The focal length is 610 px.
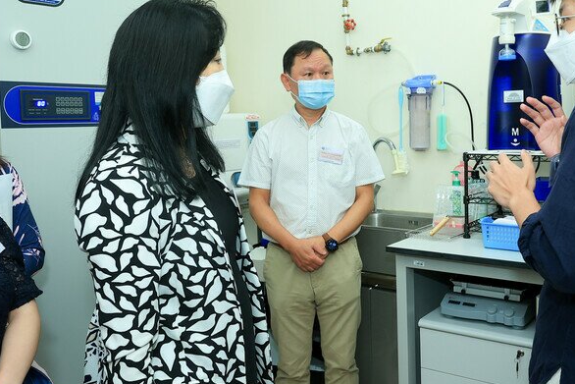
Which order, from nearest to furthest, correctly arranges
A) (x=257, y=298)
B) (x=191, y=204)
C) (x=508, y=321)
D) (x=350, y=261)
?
(x=191, y=204) < (x=257, y=298) < (x=508, y=321) < (x=350, y=261)

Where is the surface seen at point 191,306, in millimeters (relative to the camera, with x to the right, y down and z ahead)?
(-172, 208, 1121)

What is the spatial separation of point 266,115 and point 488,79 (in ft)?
4.50

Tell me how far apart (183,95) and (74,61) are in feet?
4.36

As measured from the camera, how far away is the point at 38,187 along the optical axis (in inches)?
87.3

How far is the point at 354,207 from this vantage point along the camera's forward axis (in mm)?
2473

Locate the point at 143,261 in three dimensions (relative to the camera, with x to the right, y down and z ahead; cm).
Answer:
(-24, 12, 104)

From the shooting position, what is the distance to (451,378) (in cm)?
211

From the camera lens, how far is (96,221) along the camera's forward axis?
3.40ft

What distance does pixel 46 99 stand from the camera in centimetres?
223

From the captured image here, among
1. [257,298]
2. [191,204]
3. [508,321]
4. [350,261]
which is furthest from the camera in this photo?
[350,261]

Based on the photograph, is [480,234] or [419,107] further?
[419,107]

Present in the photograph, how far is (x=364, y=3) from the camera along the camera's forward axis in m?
2.99

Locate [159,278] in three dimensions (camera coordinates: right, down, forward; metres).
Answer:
(-0.22, 0.15, 1.08)

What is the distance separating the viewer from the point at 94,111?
7.79 feet

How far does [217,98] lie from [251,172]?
4.17 ft

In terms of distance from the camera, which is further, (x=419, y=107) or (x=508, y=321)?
(x=419, y=107)

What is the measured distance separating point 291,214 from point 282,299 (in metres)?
0.34

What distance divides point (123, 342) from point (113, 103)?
0.43m

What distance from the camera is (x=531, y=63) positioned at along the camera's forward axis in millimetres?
2170

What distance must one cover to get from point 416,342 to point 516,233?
58cm

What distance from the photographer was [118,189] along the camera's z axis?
1055 mm

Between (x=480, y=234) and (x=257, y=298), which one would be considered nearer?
(x=257, y=298)
